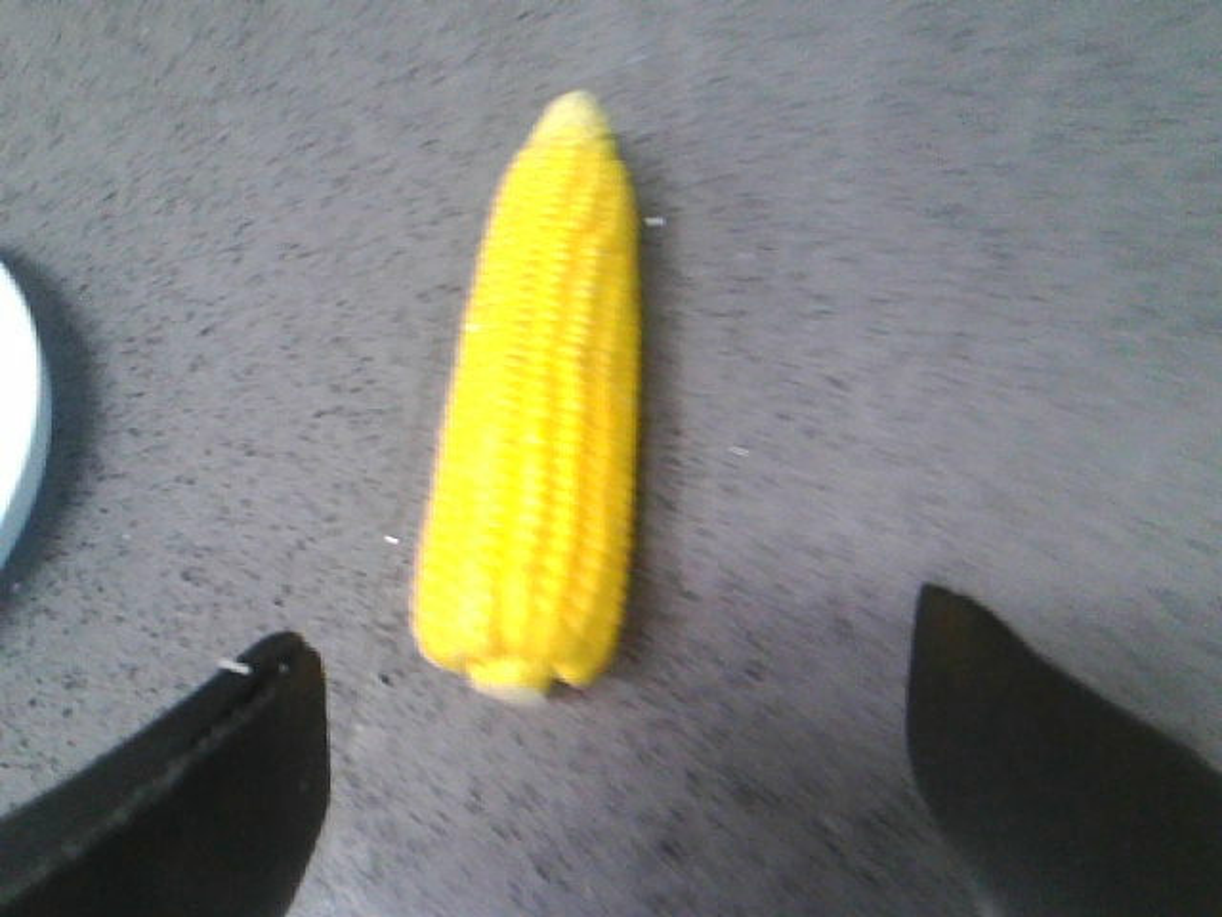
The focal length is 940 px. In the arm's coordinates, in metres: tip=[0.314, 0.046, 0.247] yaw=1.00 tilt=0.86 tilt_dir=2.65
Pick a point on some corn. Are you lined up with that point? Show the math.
Corn: pixel (537, 402)
Spot straight below the gripper: (680, 823)
Offset right in the image ≈ -0.028 m
Offset up in the image ≈ 0.091 m
Image right, in the arm's axes = (cos(yaw), sin(yaw)) = (cos(1.00), sin(1.00)) = (0.540, 0.841)
Image up, in the arm's axes = (-sin(yaw), cos(yaw)) = (-0.841, 0.540)
Move = offset right × image right + offset up × image up = -0.028 × (0.540, 0.841) + 0.091 × (-0.841, 0.540) = (-0.092, 0.026) m
Goal = tip + move = (0.314, 0.046) + (-0.092, 0.026) = (0.222, 0.072) m
Distance to move = √((-0.092)² + 0.026²) = 0.096 m
Lined up (within 0.02 m)? 0.096 ≥ 0.02, so no
